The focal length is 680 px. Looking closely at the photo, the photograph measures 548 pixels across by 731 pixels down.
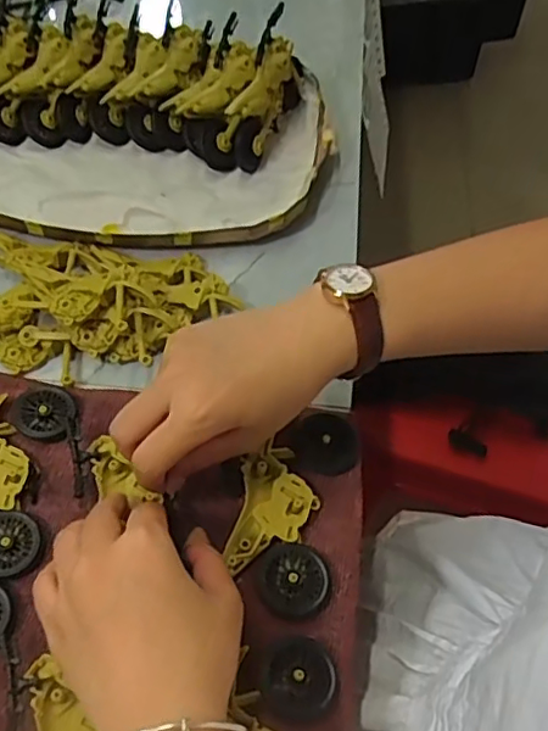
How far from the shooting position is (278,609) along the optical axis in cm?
33.8

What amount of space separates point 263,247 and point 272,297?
0.141 ft

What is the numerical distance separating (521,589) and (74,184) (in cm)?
43.0

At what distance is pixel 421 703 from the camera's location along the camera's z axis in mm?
335

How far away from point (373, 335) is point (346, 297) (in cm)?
2.4

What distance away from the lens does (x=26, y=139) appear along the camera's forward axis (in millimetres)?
551

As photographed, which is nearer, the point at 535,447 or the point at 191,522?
the point at 191,522

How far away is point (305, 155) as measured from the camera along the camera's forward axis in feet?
1.853

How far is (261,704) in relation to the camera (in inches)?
12.16

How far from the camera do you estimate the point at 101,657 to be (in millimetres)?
253

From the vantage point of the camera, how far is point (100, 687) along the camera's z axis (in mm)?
248

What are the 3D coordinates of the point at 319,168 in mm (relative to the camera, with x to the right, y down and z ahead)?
(33, -148, 537)

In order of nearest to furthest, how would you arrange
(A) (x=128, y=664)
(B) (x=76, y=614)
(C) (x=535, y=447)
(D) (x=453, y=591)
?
1. (A) (x=128, y=664)
2. (B) (x=76, y=614)
3. (D) (x=453, y=591)
4. (C) (x=535, y=447)

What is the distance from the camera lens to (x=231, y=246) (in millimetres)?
503

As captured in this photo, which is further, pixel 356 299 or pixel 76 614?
pixel 356 299

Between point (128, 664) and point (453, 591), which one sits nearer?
point (128, 664)

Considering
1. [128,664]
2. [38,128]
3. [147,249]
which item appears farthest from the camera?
[38,128]

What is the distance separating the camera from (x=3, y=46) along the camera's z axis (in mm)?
555

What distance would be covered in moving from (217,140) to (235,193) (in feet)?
0.138

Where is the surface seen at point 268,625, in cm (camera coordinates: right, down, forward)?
(-0.3, 13.0, 33.1)

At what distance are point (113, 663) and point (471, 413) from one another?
575 millimetres

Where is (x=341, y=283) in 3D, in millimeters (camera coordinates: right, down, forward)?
(32, -40, 344)

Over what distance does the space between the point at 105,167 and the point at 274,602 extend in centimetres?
37.4
